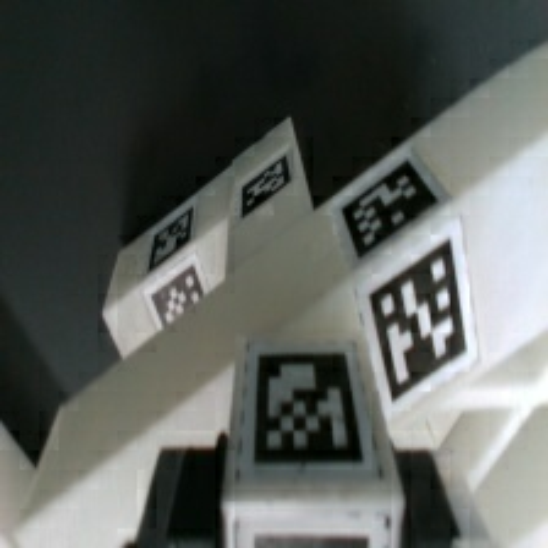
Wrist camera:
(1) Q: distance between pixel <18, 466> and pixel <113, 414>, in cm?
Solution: 14.5cm
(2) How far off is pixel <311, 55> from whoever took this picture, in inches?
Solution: 7.0in
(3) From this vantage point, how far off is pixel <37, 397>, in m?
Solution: 0.213m
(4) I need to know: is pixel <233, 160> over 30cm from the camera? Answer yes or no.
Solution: No
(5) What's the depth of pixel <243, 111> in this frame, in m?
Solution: 0.181m
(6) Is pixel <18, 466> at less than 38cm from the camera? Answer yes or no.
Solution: Yes
